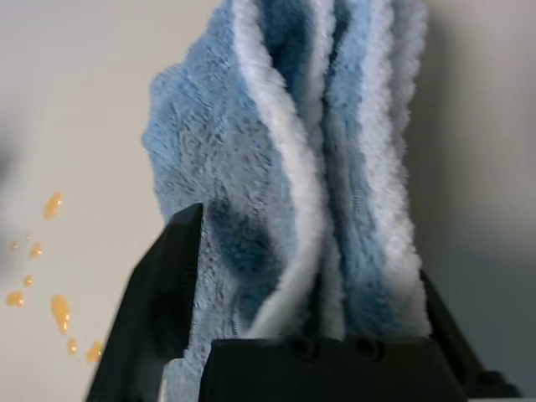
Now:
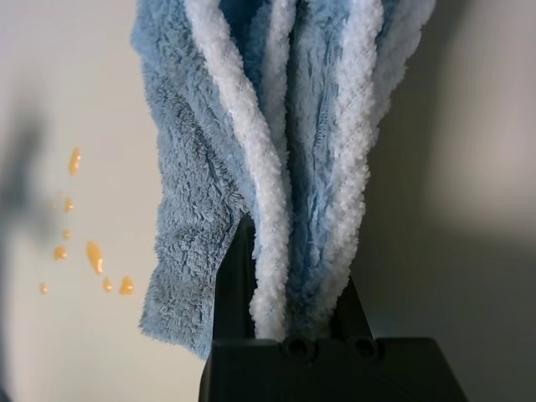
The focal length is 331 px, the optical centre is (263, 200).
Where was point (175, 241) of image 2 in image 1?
hidden
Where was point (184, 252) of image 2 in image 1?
hidden
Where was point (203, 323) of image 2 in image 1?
out of view
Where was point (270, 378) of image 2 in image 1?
on the gripper
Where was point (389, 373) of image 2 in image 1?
on the gripper
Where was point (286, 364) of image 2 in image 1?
on the gripper
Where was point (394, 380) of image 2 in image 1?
on the gripper
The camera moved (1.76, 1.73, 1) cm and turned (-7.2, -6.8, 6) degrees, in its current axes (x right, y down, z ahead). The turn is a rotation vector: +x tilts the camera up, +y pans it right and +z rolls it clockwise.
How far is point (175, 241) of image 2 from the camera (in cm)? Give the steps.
Same point in image 1: hidden, so can't triangulate
Depth ≈ 13.3 cm
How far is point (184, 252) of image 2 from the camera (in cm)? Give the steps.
Same point in image 1: hidden, so can't triangulate
Depth ≈ 13.1 cm
